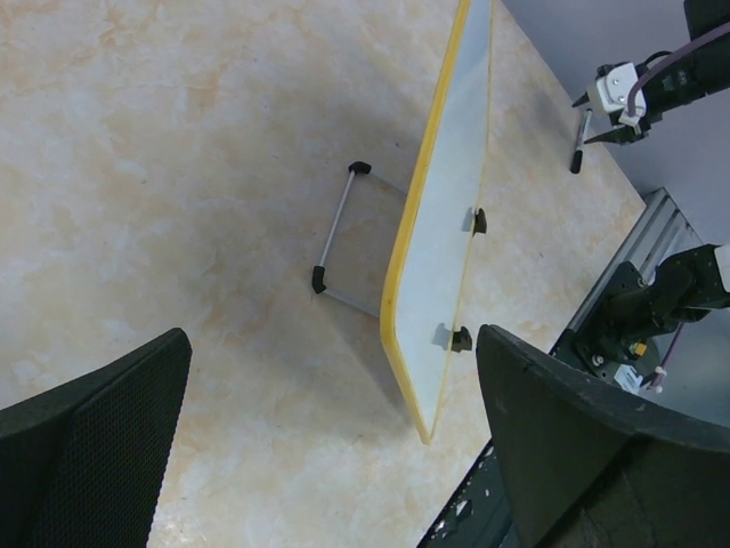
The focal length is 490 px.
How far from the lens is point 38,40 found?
394 millimetres

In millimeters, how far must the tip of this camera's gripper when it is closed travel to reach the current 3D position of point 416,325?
141

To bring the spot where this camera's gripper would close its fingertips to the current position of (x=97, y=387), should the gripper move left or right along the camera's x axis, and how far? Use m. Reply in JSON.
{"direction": "left", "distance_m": 0.042}

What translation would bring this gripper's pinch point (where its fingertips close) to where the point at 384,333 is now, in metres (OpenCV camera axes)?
(0.019, 0.008, 0.078)

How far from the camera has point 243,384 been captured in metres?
0.401

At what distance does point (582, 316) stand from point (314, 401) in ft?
1.299

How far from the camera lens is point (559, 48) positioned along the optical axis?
0.825m

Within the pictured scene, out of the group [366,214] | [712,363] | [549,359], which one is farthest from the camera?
[712,363]

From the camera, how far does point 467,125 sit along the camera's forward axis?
0.359 m

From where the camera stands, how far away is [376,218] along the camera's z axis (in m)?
0.524

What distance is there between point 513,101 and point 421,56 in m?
0.161

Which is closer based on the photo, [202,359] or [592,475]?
[592,475]

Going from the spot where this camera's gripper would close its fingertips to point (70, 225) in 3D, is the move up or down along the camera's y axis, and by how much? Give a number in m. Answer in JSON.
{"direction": "up", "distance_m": 0.057}

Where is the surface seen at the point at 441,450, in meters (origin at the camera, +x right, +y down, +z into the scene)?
(0.074, 0.171, 0.482)

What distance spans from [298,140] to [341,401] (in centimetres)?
26.1

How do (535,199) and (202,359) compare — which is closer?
(202,359)

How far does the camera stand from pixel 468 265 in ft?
1.876

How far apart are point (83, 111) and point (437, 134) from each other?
0.314 metres

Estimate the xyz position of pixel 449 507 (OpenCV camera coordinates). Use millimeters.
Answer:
(79, 219, 468)

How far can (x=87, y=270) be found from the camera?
36.4 centimetres

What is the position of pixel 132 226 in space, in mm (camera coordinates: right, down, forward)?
(-190, -39, 390)

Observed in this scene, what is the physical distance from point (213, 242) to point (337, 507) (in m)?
0.249

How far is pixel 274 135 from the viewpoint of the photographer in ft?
1.601

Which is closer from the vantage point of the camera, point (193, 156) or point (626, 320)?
point (193, 156)

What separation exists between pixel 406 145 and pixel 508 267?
19.0 cm

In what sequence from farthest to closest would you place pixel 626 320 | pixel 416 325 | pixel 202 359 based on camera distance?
pixel 626 320 → pixel 202 359 → pixel 416 325

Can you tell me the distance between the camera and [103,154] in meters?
0.395
